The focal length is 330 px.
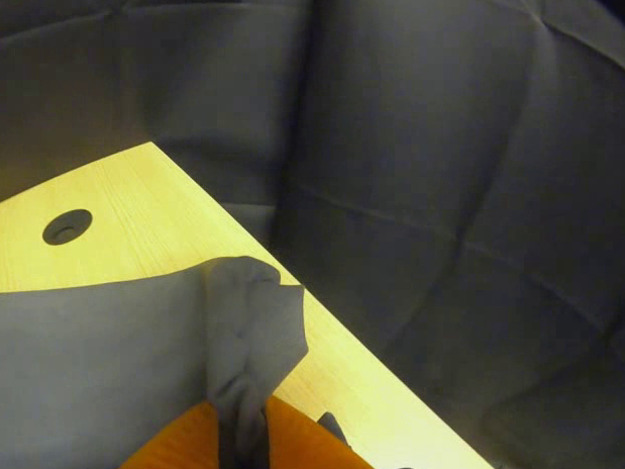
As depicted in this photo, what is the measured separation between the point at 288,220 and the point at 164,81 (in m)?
0.32

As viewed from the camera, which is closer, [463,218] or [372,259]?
[463,218]

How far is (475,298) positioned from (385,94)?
1.121 ft

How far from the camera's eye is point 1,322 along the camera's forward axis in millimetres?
142

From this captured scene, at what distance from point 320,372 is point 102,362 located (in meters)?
0.13

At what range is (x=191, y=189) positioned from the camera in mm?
340

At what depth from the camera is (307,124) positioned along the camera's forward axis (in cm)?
44.2

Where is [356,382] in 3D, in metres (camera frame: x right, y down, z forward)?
(0.031, 0.100, 0.177)

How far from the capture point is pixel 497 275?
0.41m

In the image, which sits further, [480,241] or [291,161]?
[291,161]

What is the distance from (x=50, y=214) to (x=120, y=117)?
6.81 inches

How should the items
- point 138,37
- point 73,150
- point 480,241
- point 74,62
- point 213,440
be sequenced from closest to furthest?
point 213,440
point 74,62
point 138,37
point 73,150
point 480,241

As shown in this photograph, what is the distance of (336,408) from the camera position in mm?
163

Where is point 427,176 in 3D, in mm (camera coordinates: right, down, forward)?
(155, -87, 406)

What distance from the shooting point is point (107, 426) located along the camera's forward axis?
114 mm

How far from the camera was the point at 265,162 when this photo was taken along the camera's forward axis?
1.656 feet

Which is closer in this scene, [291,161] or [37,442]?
[37,442]

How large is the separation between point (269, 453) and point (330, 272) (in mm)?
451

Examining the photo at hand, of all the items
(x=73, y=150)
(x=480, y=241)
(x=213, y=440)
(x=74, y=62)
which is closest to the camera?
(x=213, y=440)

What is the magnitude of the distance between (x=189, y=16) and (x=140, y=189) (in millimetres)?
261

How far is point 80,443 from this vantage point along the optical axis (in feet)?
0.33

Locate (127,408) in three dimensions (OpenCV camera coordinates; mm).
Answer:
(-92, 105, 126)

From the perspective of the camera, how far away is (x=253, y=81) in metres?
0.41
